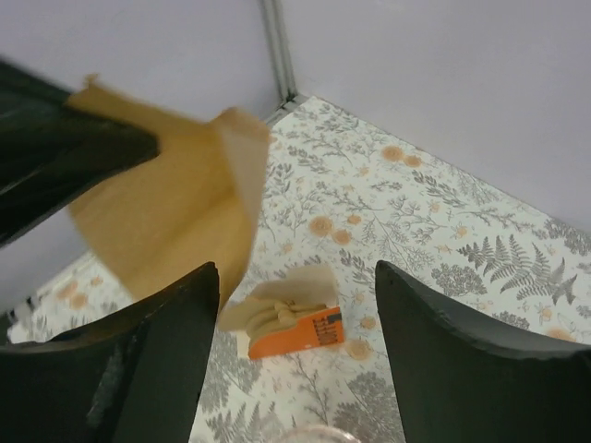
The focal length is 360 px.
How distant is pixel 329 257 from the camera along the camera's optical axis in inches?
22.12

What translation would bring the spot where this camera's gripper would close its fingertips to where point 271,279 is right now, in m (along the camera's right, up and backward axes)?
(-0.040, -0.063, -0.404)

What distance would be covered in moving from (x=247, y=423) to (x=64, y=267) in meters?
0.45

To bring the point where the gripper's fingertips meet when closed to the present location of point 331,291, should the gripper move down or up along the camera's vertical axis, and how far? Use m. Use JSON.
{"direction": "down", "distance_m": 0.052}

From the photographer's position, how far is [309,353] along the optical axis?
1.588 ft

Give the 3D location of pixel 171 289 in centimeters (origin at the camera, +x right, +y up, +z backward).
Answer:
(-3.9, -2.0, -11.0)

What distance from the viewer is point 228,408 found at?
1.505ft

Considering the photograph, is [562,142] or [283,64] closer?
[562,142]

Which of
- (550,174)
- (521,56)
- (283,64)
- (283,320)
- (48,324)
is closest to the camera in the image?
(283,320)

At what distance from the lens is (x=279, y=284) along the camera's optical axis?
0.43 m

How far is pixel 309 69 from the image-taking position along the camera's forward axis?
0.74m

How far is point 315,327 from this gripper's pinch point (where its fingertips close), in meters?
0.29

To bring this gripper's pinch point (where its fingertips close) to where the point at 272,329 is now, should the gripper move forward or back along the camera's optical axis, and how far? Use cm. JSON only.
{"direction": "forward", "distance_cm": 26.4}

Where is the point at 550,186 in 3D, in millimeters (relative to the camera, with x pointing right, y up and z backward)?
(366, 56, -521)

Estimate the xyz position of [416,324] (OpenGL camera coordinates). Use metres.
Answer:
(0.032, -0.027, -0.098)

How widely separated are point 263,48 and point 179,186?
650mm

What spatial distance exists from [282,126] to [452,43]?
1.178 feet

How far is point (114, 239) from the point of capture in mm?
177

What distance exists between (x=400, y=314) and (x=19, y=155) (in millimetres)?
134

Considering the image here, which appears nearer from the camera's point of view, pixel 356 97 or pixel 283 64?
pixel 356 97

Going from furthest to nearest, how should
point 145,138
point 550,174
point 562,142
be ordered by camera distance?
point 550,174
point 562,142
point 145,138

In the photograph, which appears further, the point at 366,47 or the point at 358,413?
the point at 366,47

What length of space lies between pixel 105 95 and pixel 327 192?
51.9 cm

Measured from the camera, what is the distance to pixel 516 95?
46.7 cm

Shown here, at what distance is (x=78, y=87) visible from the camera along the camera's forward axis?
523 millimetres

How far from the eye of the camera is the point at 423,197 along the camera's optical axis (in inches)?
23.74

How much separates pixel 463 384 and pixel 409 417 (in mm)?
43
